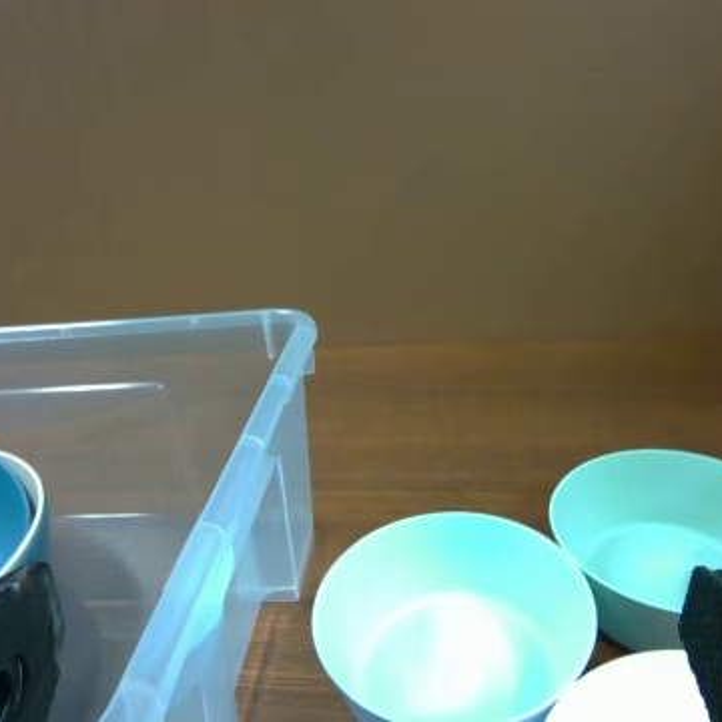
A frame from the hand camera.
**Which way should the pale cyan bowl near [664, 512] slide to get closer to the centre of the photo, right or left?**
Left

**Taking x to grow rightward, would the offset dx = x_object - x_centre for the pale cyan bowl near [664, 512] be negative or positive?**
Positive

